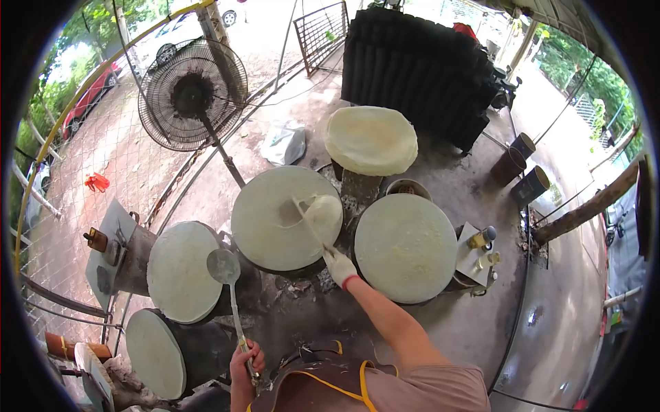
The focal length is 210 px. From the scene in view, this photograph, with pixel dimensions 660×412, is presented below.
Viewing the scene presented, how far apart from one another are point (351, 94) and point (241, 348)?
2.19 m

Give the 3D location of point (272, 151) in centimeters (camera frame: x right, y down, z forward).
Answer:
(-50.6, -49.1, 171.1)

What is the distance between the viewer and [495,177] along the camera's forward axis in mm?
1955

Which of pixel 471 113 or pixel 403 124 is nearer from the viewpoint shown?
pixel 403 124

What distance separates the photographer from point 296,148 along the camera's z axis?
69.84 inches

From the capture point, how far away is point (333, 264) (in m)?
0.56

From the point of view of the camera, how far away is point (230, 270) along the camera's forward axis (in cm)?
49.4

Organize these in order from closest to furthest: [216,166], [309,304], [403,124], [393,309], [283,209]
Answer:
1. [393,309]
2. [283,209]
3. [403,124]
4. [309,304]
5. [216,166]

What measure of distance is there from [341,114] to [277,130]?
107.1 cm

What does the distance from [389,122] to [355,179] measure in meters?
0.31

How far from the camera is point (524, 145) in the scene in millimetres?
1733

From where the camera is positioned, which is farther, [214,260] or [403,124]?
[403,124]

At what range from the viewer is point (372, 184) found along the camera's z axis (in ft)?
3.25

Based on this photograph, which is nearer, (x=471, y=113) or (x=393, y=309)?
(x=393, y=309)

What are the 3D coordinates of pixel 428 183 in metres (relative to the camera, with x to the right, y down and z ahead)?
(0.867, -0.234, 1.742)

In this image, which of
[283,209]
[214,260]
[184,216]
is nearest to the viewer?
[214,260]

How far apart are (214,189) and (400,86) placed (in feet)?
6.25

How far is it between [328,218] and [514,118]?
157.97 inches

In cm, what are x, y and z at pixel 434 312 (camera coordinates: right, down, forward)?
(71.8, 72.3, 121.9)

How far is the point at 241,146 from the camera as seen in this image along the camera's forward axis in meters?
1.89

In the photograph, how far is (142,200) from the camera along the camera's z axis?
5.151 ft

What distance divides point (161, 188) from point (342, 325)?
89.44 inches

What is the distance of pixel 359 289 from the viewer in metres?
0.48
